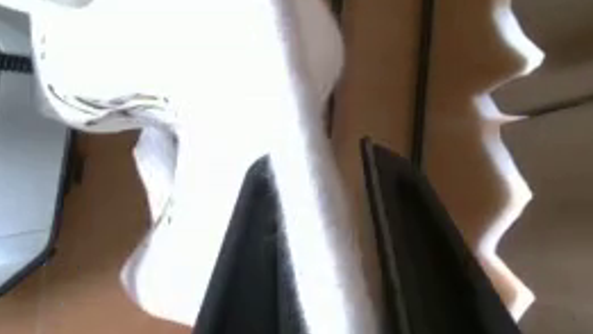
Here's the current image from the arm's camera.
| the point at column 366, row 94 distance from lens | 1.2 m. |
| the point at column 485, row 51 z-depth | 1.2 m. |
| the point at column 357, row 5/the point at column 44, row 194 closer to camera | The point at column 44, row 194. |
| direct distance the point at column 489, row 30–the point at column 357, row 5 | 0.2 m. |
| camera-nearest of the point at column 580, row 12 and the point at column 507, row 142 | The point at column 580, row 12. |
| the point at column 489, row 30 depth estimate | 1.3 m. |
